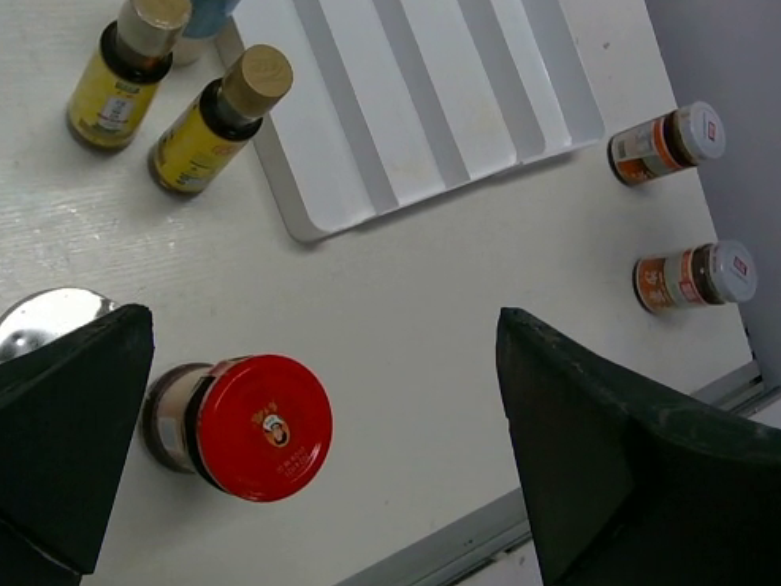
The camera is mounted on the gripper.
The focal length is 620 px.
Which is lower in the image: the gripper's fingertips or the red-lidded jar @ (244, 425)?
The red-lidded jar @ (244, 425).
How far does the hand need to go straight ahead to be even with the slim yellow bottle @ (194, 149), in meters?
Roughly 0.188 m.
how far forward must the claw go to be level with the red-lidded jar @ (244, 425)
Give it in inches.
Roughly 1.3 in.
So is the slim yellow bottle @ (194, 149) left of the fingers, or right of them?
Left.
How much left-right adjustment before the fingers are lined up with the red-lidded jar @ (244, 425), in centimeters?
Left 3.9 cm.
